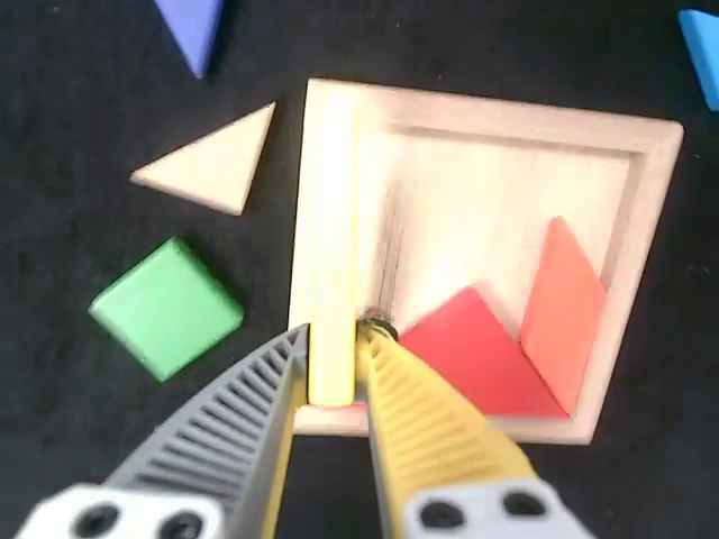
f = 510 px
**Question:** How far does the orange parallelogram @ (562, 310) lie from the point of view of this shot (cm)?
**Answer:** 18.2 centimetres

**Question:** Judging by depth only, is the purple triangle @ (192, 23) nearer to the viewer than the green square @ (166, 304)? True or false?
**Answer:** true

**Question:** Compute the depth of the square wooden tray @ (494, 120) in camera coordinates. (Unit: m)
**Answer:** 0.161 metres

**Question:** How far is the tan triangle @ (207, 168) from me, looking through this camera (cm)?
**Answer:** 16.0 centimetres

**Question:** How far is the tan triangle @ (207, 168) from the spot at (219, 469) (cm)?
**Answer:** 10.3 centimetres

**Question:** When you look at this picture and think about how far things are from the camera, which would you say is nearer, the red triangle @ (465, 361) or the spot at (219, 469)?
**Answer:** the spot at (219, 469)

